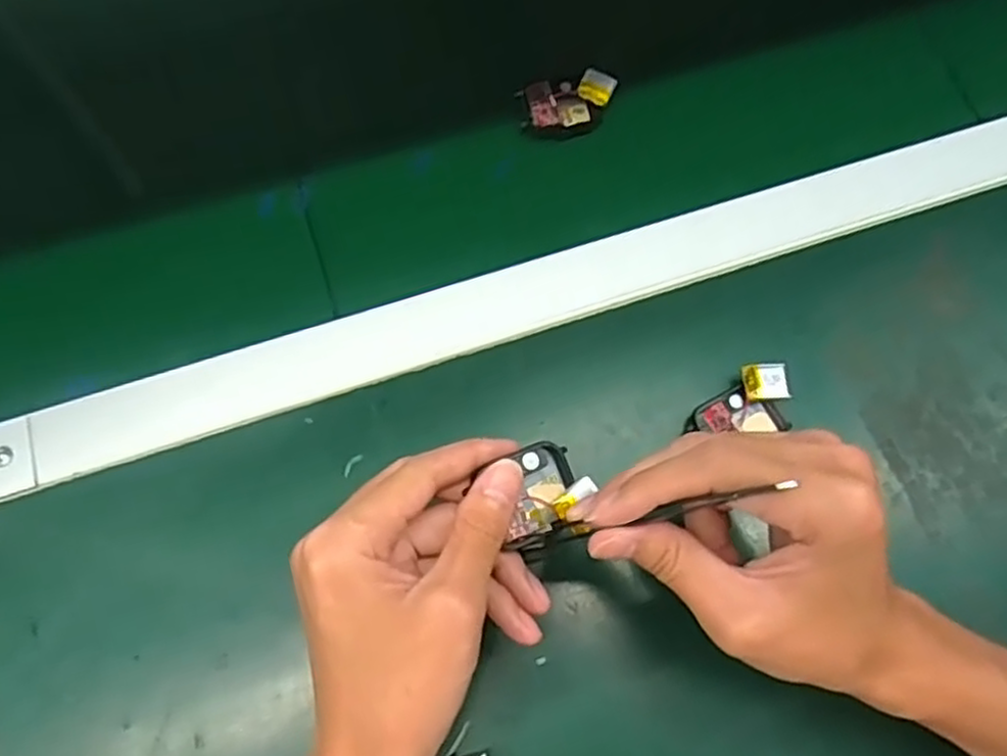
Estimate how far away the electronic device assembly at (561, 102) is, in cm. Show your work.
Edge pixels: (526, 108), (618, 84)
True size ≈ 5.8 cm
Size in the image = √((618 − 526)² + (108 − 84)²) = 95 px
Focal length ≈ 740 px
Distance from the camera = focal length × true size / size in the image = 740 × 5.8 / 95 = 45.2 cm
